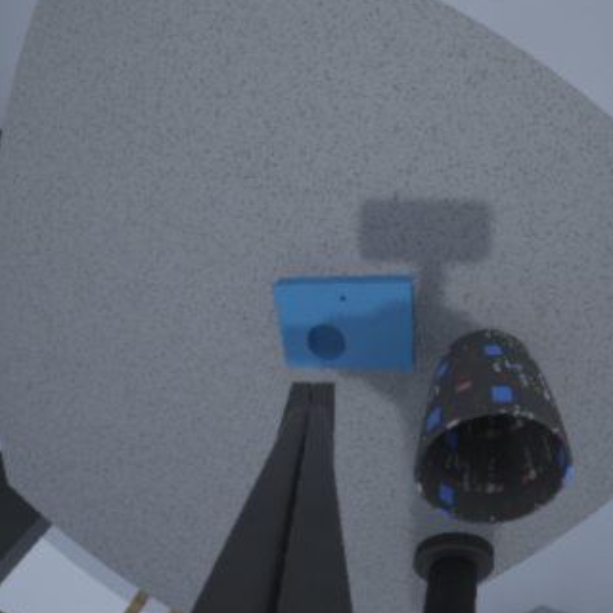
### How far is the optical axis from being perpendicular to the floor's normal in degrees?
60°.

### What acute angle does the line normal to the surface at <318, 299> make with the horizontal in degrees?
90°.

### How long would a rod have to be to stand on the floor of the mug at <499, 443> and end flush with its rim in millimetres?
102 mm.

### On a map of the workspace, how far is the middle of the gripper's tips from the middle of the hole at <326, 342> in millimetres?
66 mm.

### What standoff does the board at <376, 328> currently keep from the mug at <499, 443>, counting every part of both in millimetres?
15 mm.

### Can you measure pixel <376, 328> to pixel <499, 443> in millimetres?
126 mm.

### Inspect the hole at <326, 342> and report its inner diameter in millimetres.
30 mm.

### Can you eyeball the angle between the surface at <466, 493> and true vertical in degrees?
1°.

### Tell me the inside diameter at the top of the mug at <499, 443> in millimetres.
86 mm.

